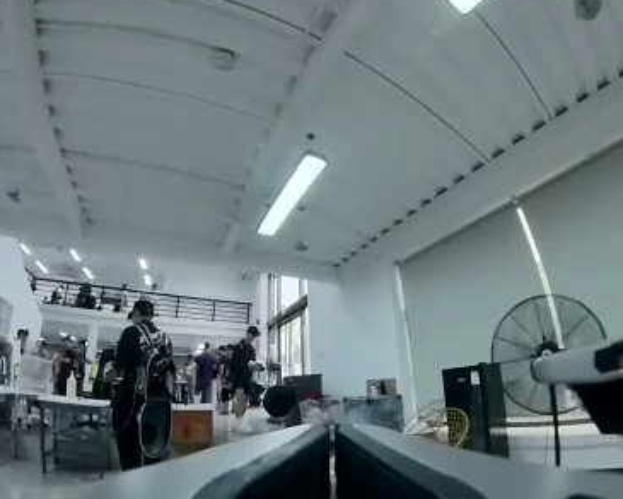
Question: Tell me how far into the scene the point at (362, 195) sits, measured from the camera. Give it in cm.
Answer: 277

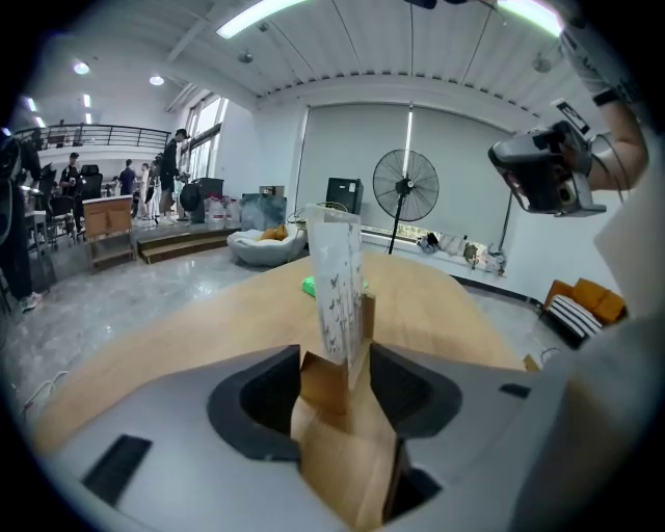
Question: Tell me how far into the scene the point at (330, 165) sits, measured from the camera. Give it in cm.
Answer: 227

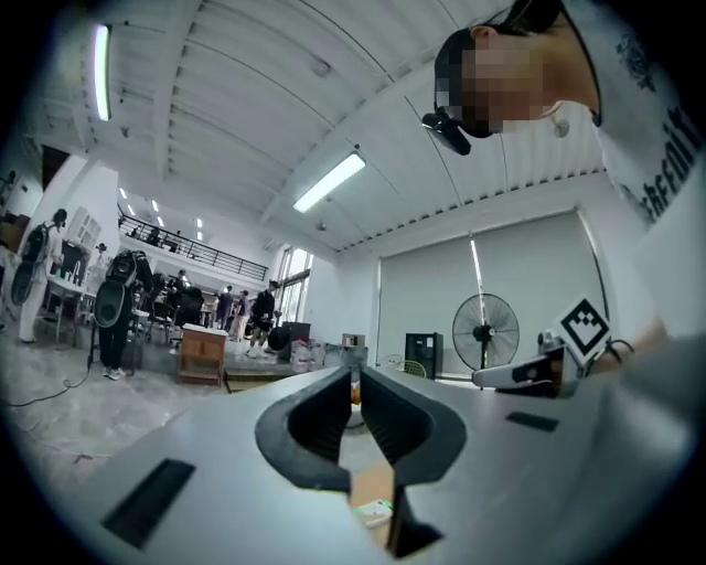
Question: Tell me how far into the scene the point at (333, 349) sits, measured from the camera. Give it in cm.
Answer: 252

